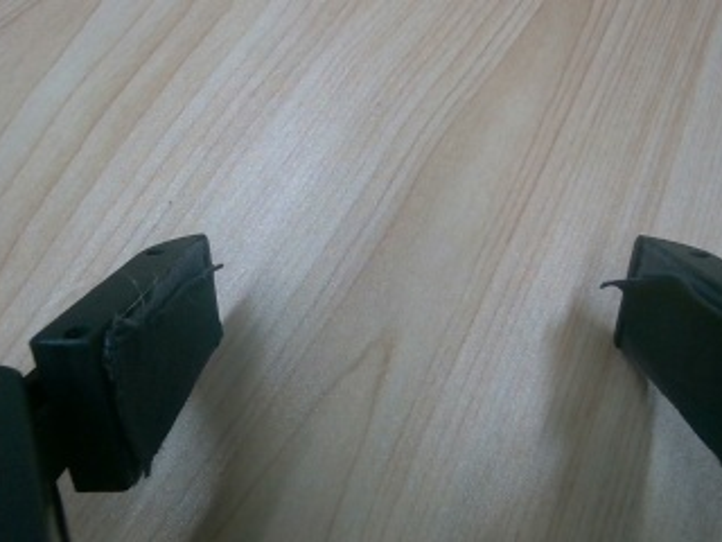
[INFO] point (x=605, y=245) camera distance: 108 mm.
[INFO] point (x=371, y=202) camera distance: 114 mm.
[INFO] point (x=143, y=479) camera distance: 91 mm.
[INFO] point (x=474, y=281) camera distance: 105 mm.
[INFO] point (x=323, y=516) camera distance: 88 mm.
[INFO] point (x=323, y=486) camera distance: 90 mm.
